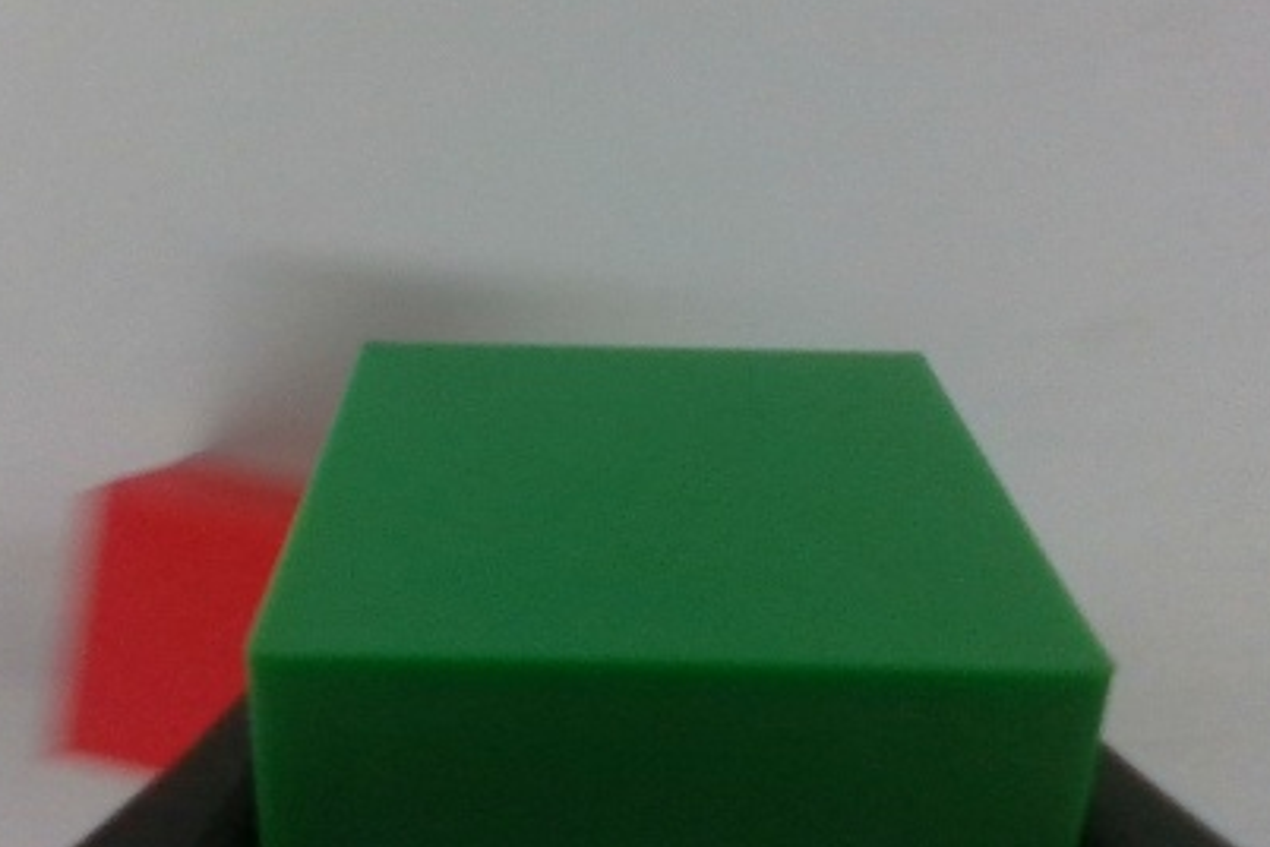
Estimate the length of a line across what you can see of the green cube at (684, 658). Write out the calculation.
Physical size: about 5.6 cm
Endpoints: (251, 658), (1107, 658)
Size in the image = 1107 - 251 = 856 px
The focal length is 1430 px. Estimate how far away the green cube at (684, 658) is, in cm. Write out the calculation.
Distance = focal length * physical size / size in the image = 1430 * 5.6 / 856 = 9.4 cm
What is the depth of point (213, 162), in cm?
29.4
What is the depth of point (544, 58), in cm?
28.8
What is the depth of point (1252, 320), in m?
0.28
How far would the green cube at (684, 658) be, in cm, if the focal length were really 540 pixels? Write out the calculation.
Distance = focal length * physical size / size in the image = 540 * 5.6 / 856 = 3.5 cm
